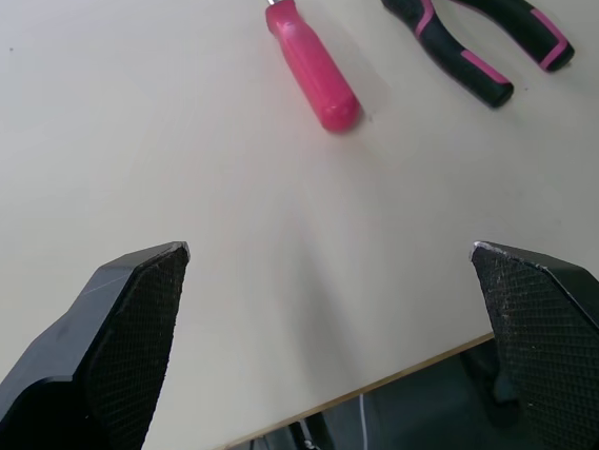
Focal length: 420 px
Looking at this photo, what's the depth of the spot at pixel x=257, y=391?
Its depth is about 6.4 inches.
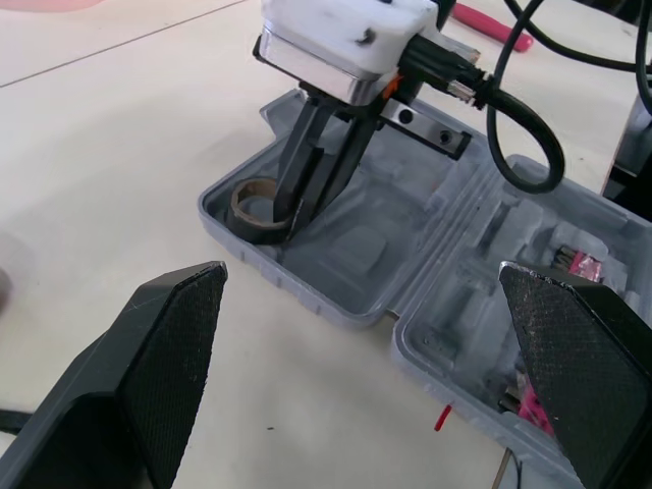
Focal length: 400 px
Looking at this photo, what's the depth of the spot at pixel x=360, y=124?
Its depth is about 7.4 inches.
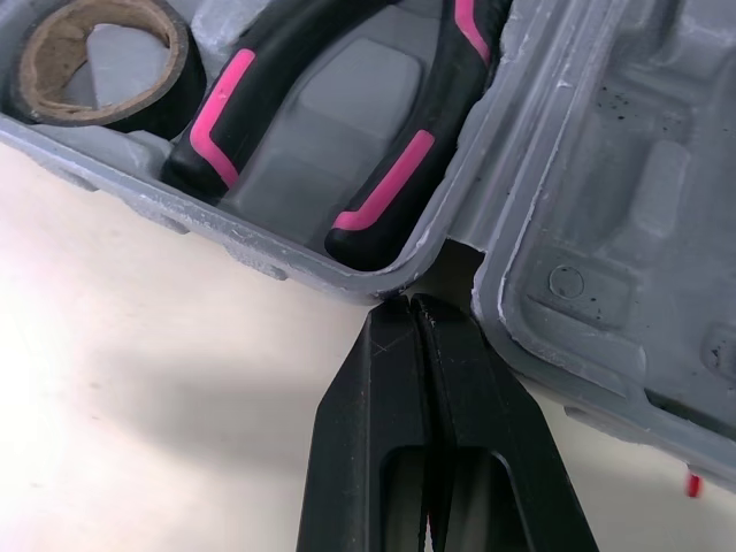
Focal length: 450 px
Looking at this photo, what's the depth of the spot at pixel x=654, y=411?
Its depth is about 3.0 inches.
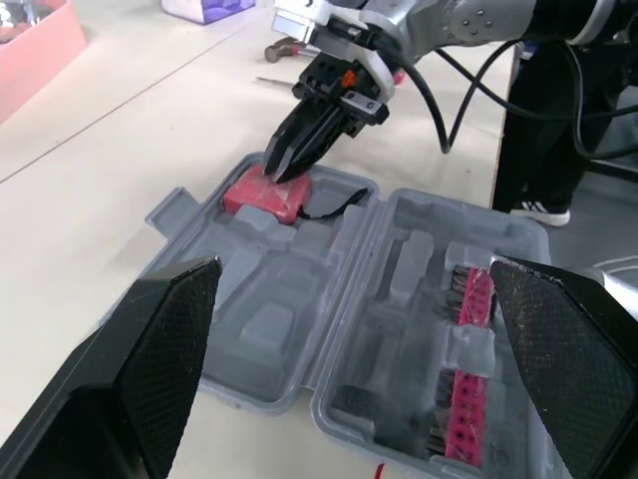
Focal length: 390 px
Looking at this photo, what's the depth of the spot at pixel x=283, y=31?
Its depth is about 10.4 inches.
